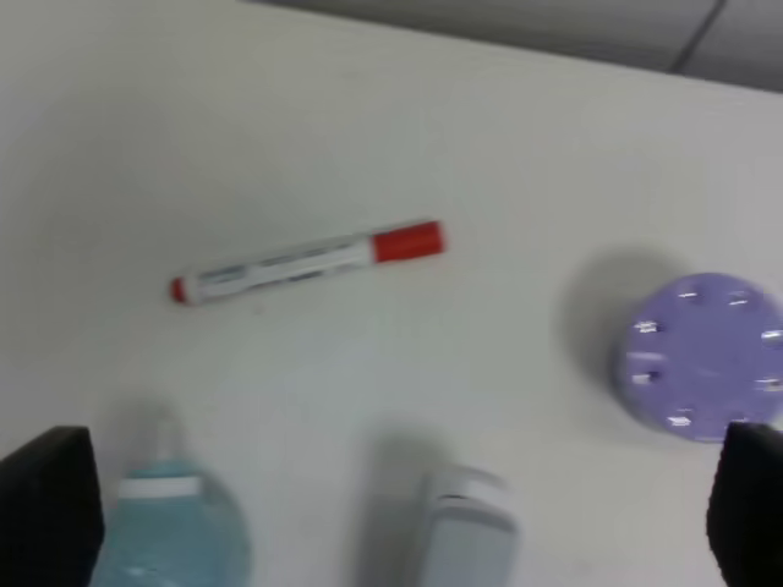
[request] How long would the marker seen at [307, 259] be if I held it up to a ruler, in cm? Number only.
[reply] 14.0
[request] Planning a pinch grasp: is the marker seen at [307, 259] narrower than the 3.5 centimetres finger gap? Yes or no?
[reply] Yes.
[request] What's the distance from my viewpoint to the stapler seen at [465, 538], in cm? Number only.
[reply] 29.4
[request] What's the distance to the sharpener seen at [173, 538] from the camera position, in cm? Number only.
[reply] 33.2
